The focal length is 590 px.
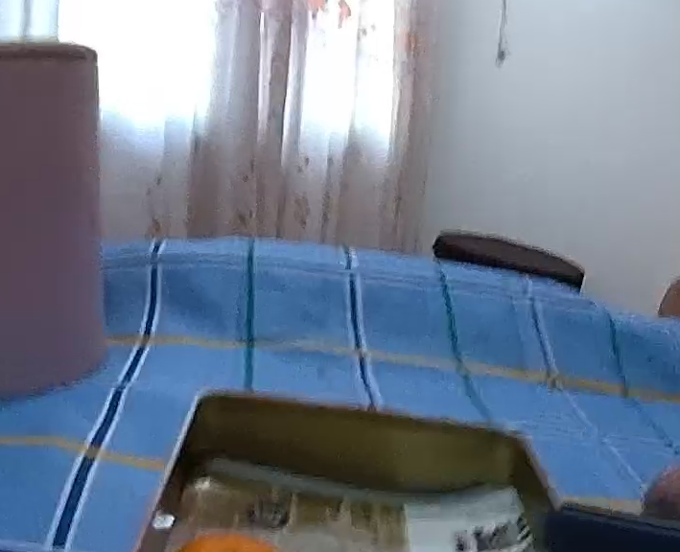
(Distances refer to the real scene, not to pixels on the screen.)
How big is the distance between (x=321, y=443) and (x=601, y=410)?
0.26 metres

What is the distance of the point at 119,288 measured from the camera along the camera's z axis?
0.44 m

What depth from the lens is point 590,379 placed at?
0.45 meters

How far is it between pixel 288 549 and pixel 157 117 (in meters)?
1.17

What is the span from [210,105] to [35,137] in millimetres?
1165

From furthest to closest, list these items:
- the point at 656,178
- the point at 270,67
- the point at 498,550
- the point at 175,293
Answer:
1. the point at 656,178
2. the point at 270,67
3. the point at 175,293
4. the point at 498,550

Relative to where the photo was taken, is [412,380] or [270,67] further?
[270,67]

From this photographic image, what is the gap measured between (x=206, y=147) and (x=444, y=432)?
50.83 inches

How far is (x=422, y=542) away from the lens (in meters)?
0.23

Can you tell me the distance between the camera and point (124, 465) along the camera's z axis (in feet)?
0.81

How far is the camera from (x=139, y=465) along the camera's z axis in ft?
0.82

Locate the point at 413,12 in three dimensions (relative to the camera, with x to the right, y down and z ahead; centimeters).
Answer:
(34.7, -112.1, 229.2)

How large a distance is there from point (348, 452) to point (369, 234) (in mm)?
2023

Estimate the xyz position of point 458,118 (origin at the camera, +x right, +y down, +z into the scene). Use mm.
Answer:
(564, -750, 2642)

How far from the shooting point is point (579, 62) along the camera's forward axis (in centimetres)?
237.0

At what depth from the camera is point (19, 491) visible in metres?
0.21

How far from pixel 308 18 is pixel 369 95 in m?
0.54

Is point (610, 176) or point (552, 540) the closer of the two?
point (552, 540)

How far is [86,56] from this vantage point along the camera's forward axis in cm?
31.2

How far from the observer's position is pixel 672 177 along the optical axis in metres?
2.27

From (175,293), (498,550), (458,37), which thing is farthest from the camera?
(458,37)

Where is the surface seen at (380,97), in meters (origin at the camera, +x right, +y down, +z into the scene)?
(0.173, -0.692, 2.187)
